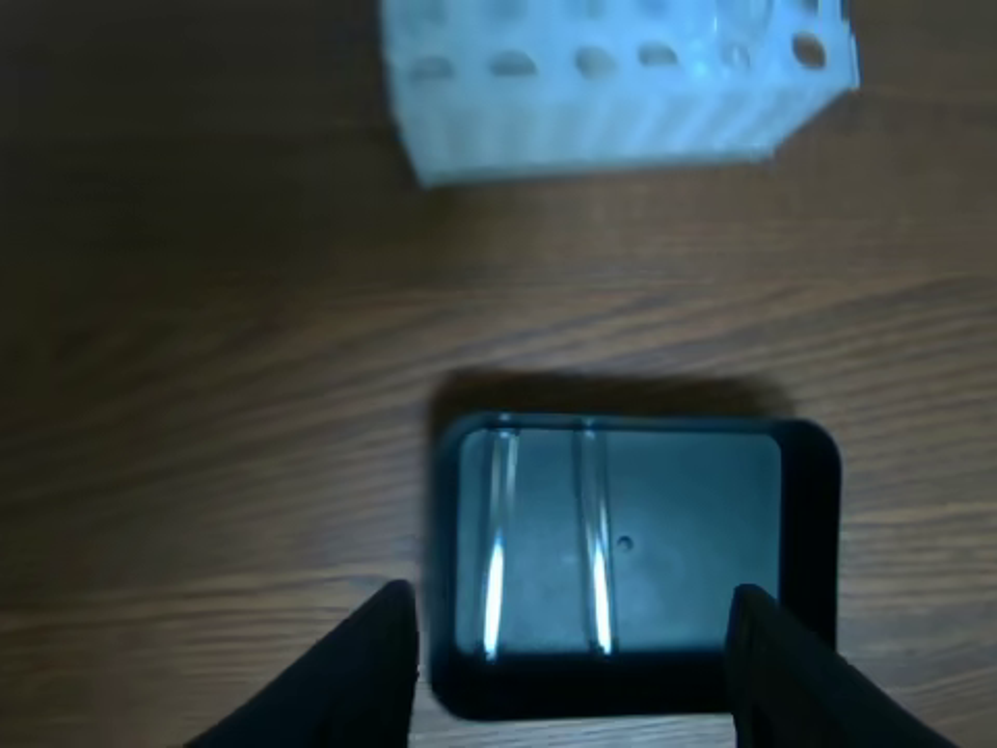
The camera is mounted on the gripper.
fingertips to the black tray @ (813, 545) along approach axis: 18.7 cm
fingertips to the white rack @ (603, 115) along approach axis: 23.9 cm
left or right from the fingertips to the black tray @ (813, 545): right
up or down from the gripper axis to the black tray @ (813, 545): down
